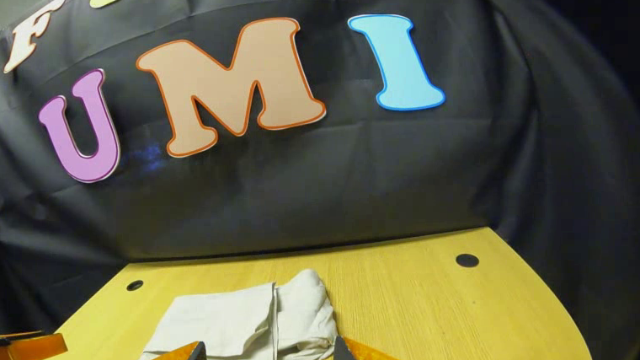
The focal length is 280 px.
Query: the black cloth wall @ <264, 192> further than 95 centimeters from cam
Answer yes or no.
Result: No
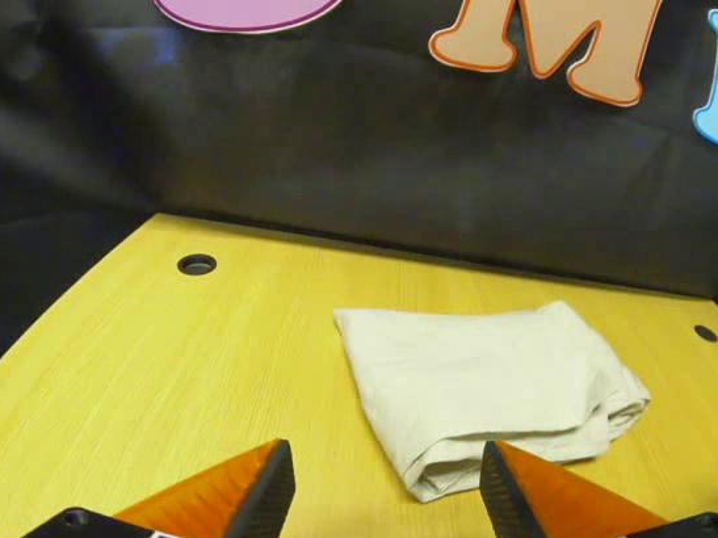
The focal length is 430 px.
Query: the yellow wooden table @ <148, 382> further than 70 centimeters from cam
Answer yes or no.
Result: No
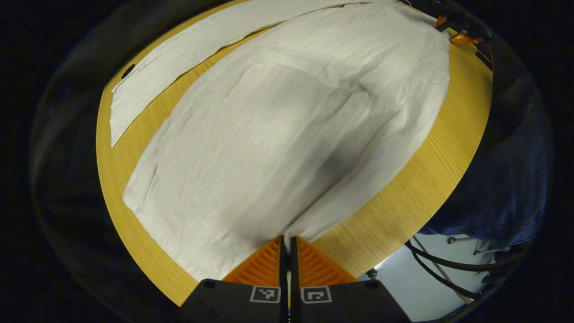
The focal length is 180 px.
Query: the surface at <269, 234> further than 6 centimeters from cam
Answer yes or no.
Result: Yes
